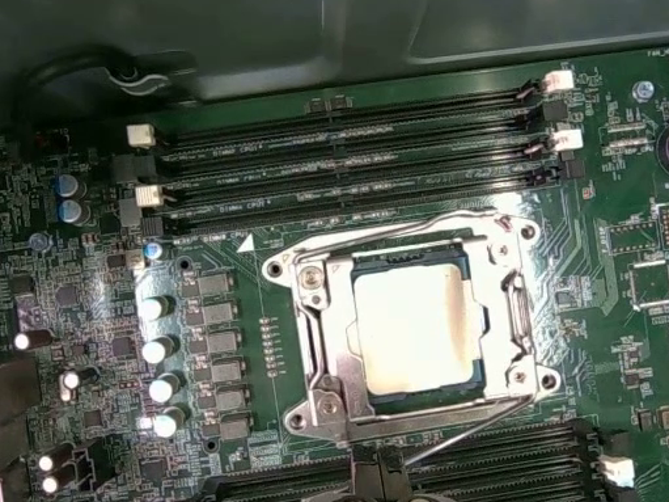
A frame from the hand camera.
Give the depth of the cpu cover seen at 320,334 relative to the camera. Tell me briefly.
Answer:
Its depth is about 183 mm.
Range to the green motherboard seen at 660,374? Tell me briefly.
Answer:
The green motherboard seen at 660,374 sits about 191 mm away.
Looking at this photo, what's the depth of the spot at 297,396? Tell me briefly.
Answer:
It's 188 mm away.
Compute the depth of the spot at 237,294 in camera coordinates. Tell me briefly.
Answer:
I'd estimate 189 mm.
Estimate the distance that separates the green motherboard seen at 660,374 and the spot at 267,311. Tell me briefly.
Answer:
Roughly 150 mm.
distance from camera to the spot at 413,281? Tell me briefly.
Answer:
Around 181 mm.
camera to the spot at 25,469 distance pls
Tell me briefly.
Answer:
Its depth is about 183 mm.
